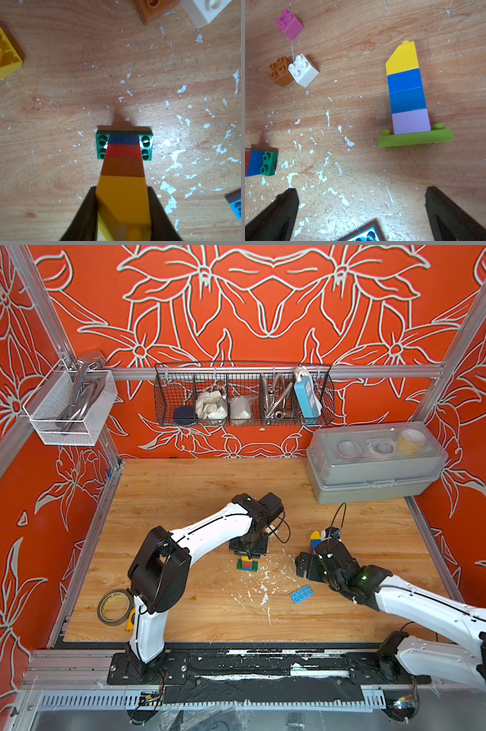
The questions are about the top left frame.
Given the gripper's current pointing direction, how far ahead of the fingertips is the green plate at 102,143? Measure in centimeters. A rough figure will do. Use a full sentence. In the pointing direction, the distance still to close between the jaws and the green plate at 102,143 is 6 cm.
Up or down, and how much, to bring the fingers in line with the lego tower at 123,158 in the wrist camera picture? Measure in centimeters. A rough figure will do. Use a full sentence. In the end effector frame, the vertical misalignment between the approach axis and the lego tower at 123,158 is 1 cm up.
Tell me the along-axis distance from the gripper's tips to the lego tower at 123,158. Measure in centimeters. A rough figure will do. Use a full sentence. In the gripper's forward direction, the gap from the tips to the lego tower at 123,158 measures 2 cm.
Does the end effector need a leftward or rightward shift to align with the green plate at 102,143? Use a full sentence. Compared with the jaws, the green plate at 102,143 is off to the left.
